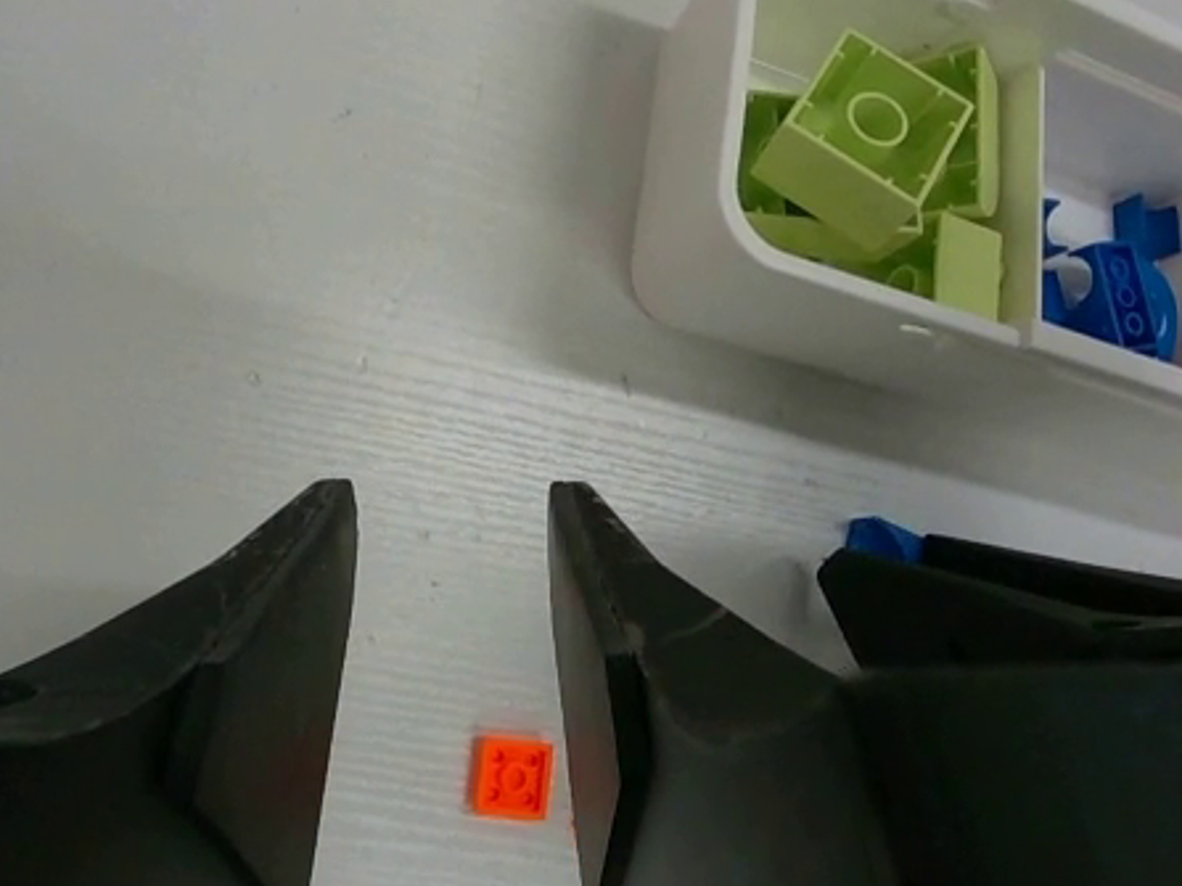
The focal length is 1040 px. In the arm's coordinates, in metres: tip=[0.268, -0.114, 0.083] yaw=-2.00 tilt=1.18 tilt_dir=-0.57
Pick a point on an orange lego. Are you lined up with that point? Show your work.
Orange lego: at (514, 776)
Going straight down, the gripper lands at: (354, 560)
Gap right in the picture ≈ 0.037 m
Gap up in the picture ≈ -0.046 m
Picture right, in the arm's axes = (cos(yaw), sin(yaw)) = (cos(-2.00), sin(-2.00)) = (-0.416, -0.909)
Picture up, in the arm's axes = (-sin(yaw), cos(yaw)) = (0.909, -0.416)
Move = gap right · picture right + gap up · picture up = 0.037 · (-0.416, -0.909) + (-0.046) · (0.909, -0.416) = (-0.057, -0.014) m
Target = tip + move = (0.268, -0.114) + (-0.057, -0.014) = (0.211, -0.128) m
Distance to move = √((-0.057)² + (-0.014)²) = 0.059 m
Lined up (within 0.02 m)? 0.059 ≥ 0.02, so no
